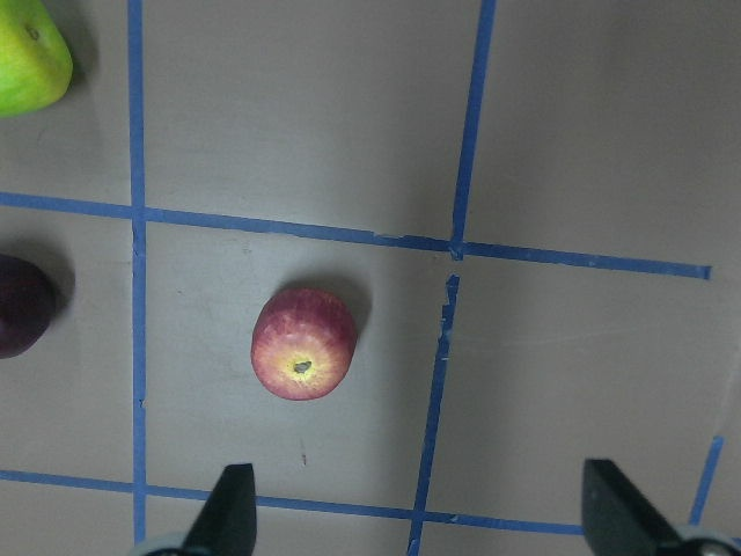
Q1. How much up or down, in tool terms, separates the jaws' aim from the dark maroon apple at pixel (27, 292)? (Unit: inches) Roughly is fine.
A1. Up: 1 inch

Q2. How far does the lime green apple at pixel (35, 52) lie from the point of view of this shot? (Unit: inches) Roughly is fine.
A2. 13 inches

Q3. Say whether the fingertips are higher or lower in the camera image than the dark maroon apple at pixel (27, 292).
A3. Lower

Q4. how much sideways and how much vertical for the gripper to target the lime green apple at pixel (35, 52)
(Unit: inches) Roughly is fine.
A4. Left: 9 inches, up: 7 inches

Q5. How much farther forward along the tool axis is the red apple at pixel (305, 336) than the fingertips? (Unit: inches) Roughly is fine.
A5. 8 inches

